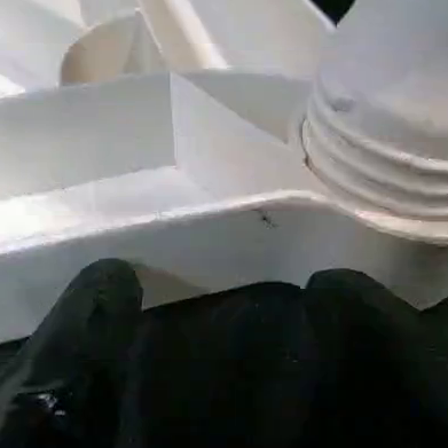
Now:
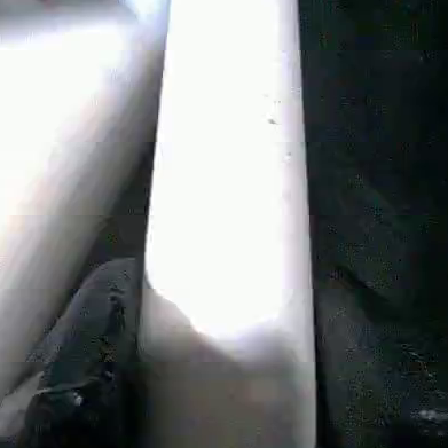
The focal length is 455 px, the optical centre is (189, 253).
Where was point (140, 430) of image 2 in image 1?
moved
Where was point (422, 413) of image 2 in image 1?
on the gripper
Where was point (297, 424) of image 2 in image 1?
moved
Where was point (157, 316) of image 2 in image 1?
moved
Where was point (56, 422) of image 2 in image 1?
on the gripper
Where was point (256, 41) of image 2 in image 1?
out of view
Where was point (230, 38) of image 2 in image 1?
out of view
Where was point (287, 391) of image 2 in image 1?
moved
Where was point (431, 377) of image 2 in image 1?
on the gripper
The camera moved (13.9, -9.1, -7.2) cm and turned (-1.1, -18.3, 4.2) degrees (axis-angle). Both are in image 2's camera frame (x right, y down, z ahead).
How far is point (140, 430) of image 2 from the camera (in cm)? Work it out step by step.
In image 1: it moved, so can't triangulate
Estimated depth ~ 8.3 cm
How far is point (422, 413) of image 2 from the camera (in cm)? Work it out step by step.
In image 1: it moves with the camera, so can't triangulate
Estimated depth ~ 6.6 cm
